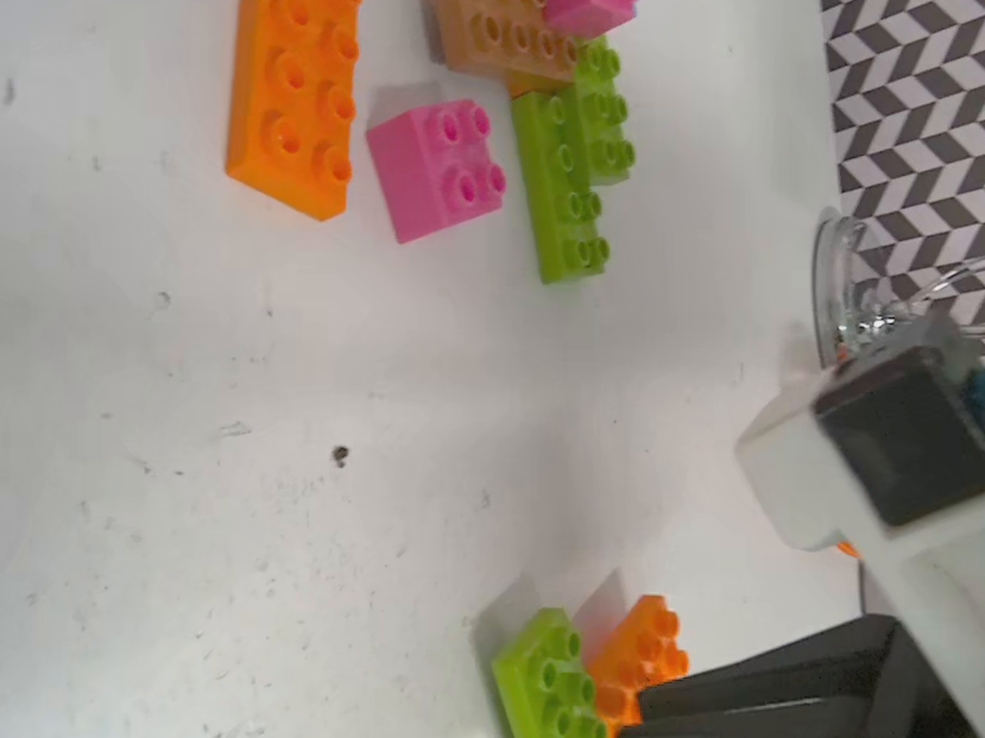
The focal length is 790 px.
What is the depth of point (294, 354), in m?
0.208
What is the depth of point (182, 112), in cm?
18.8
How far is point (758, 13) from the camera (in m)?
0.517
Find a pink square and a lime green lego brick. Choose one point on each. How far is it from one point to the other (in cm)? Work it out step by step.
Pink square: at (441, 177), depth ≈ 22.9 cm
Lime green lego brick: at (560, 732), depth ≈ 25.1 cm
Gap across the image ≈ 16.1 cm
Depth gap = 25.1 - 22.9 = 2.2 cm
Total distance = √(gap across the image² + depth gap²) = √(16.1² + 2.2²) = 16.2 cm
